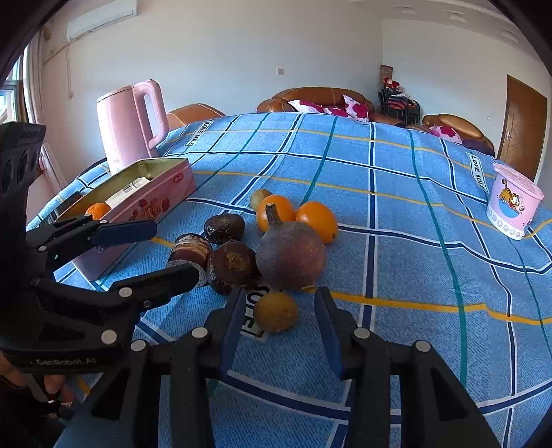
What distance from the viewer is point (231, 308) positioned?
0.097 m

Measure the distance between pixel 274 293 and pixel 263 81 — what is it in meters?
2.842

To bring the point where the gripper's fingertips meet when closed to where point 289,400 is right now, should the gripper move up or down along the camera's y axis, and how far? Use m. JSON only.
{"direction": "down", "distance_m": 0.052}

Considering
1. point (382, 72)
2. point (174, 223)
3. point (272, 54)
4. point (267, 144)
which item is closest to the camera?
point (174, 223)

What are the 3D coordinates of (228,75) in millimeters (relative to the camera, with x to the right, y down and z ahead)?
(-586, -1881, 1876)

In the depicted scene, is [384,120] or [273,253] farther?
[384,120]

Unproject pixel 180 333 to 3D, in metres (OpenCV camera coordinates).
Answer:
(-0.066, 0.065, 0.121)

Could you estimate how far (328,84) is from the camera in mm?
2590

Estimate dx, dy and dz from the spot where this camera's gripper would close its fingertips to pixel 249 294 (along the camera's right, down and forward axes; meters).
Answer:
(-0.022, 0.005, 0.019)

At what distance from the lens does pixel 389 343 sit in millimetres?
69

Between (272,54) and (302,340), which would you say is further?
(272,54)

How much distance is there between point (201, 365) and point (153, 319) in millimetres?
94

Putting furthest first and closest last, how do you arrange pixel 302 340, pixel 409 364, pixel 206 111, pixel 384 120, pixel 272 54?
pixel 384 120 → pixel 272 54 → pixel 206 111 → pixel 302 340 → pixel 409 364

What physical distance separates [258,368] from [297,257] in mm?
71

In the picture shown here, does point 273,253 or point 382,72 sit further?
point 382,72

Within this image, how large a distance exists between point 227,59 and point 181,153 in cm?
231.9

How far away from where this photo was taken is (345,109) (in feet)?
8.046

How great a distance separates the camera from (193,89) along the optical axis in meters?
1.770

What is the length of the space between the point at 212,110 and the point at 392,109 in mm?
3290

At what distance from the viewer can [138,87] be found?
29.7 cm

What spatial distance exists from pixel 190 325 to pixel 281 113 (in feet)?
1.474

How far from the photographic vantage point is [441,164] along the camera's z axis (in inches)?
10.89

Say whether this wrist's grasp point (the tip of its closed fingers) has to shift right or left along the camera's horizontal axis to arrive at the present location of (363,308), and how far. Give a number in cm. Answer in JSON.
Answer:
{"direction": "right", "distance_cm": 5.7}

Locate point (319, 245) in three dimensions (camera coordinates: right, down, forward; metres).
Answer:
(0.025, 0.005, 0.132)

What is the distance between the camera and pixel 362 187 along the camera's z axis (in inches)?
10.06

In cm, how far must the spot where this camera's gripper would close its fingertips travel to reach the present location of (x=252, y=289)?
3.0

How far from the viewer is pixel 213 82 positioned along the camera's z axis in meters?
1.841
